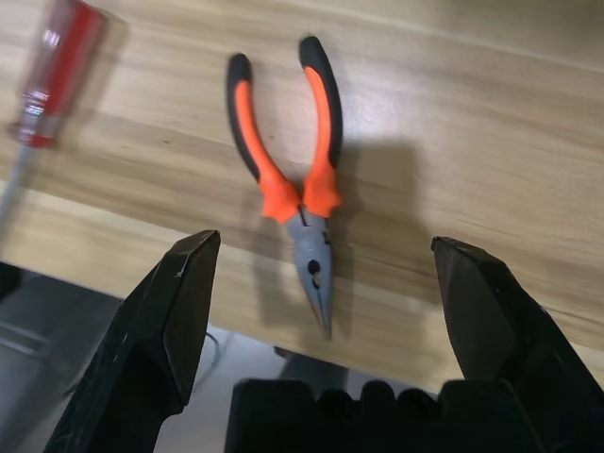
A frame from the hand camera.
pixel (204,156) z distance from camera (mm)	222
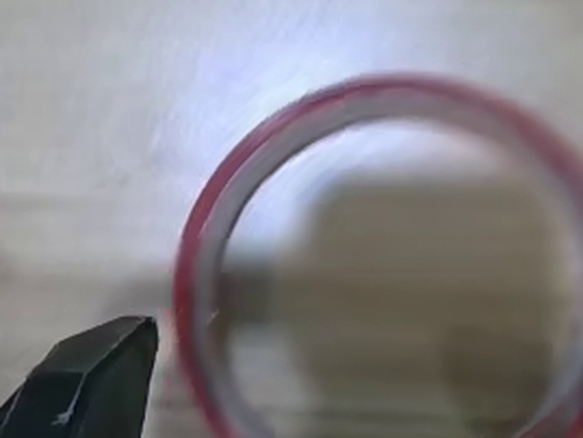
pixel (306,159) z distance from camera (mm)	187
